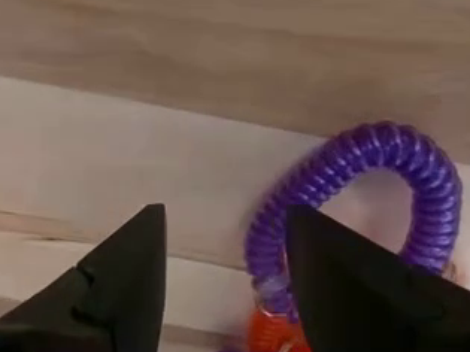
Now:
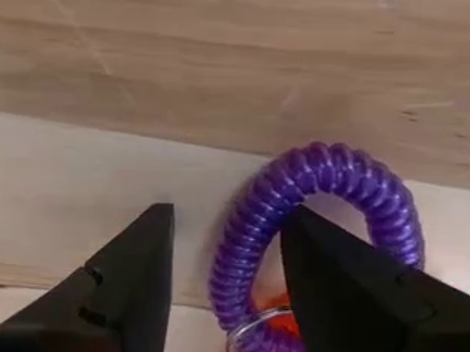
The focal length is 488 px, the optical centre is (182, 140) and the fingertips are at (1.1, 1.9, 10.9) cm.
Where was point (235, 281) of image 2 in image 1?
[268, 242]
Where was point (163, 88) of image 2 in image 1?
[206, 68]
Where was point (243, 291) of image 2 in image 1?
[276, 256]
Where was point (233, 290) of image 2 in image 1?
[265, 250]
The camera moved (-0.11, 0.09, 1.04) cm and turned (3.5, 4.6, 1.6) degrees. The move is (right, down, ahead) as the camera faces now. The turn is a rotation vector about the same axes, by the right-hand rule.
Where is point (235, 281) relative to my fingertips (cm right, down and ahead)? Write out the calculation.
In image 1: (268, 242)
Lens distortion: small, but there's too little parallax to triangulate reliably
Depth by eye ≈ 10.9 cm
Right of the camera = (x − centre x) × depth / focal length = (235 − 182) × 10.9 / 488 = 1.2 cm
Down from the camera = (y − centre y) × depth / focal length = (281 − 140) × 10.9 / 488 = 3.1 cm
Offset = (right, down, depth) − fingertips = (1.2, 3.1, 10.9) − (1.1, 1.9, 10.9) = (0.1, 1.2, 0.0) cm
If I closed now, would that point be between the fingertips? maybe
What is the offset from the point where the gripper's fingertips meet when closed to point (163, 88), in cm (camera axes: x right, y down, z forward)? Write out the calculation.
In image 1: (206, 68)
Lens distortion: small
Without the rotation = (206, 68) rotated by (-3.5, -4.6, -1.6) degrees = (165, 98)
Disparity in y = 98 − 88 = 10 px
Pixels from centre = 98 − 140 = -42 px
Depth = (focal length × move down − pixels from centre × move ahead) / disparity = (488 × 0.09 − (-42) × 1.04) / 10 = (43.92 − (-43.68)) / 10 = 87.6 / 10 = 8.8 cm
Right of the camera = (x − centre x) × depth / focal length = (163 − 182) × 8.8 / 488 = -0.3 cm
Down from the camera = (y − centre y) × depth / focal length = (88 − 140) × 8.8 / 488 = -0.9 cm
Offset = (right, down, depth) − fingertips = (-0.3, -0.9, 8.8) − (1.1, 1.9, 10.9) = (-1.4, -2.8, -2.1) cm
If I closed now, would that point be between the fingertips? no
